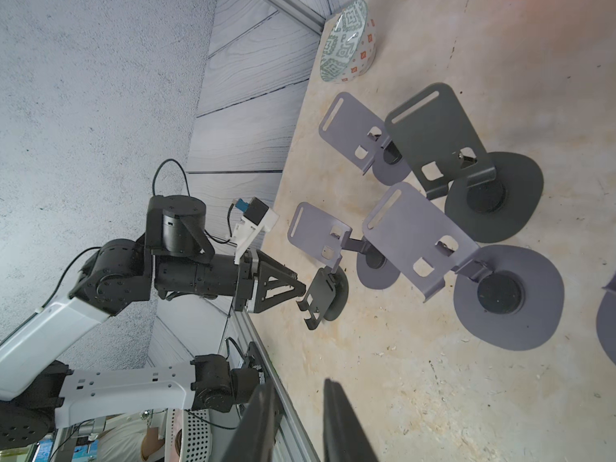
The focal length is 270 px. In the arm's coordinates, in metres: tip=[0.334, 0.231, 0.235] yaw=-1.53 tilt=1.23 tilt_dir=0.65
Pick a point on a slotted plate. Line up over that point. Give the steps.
Slotted plate: at (407, 224)
Where the gripper would land: (558, 378)
Gap right in the picture ≈ -0.039 m
Gap up in the picture ≈ 0.107 m
Picture right, in the arm's axes = (cos(yaw), sin(yaw)) = (cos(-1.53), sin(-1.53)) = (0.041, -0.999)
Picture up, in the arm's axes = (-sin(yaw), cos(yaw)) = (0.999, 0.041)
Move = gap right × picture right + gap up × picture up = -0.039 × (0.041, -0.999) + 0.107 × (0.999, 0.041) = (0.105, 0.043) m
New position = tip + move = (0.334, 0.231) + (0.105, 0.043) = (0.439, 0.274) m
Length of the move = √(0.105² + 0.043²) = 0.113 m
Lined up already (within 0.02 m)? 0.113 ≥ 0.02, so no
